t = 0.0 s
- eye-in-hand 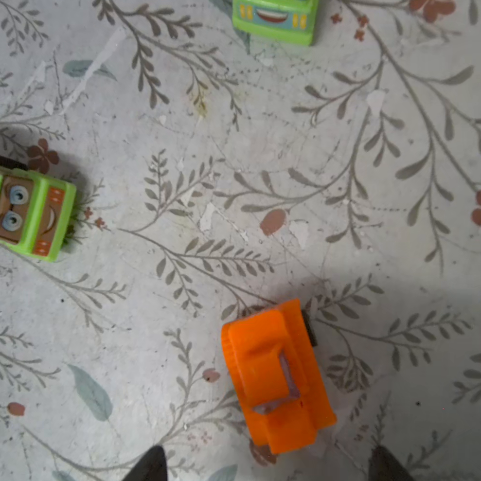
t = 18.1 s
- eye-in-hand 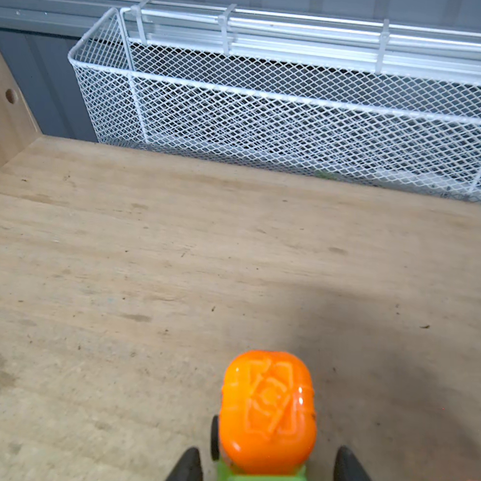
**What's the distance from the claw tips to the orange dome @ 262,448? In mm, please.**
21 mm

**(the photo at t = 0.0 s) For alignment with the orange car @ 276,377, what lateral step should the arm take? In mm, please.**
3 mm to the right

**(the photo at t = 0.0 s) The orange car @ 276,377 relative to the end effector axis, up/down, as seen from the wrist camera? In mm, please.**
24 mm up

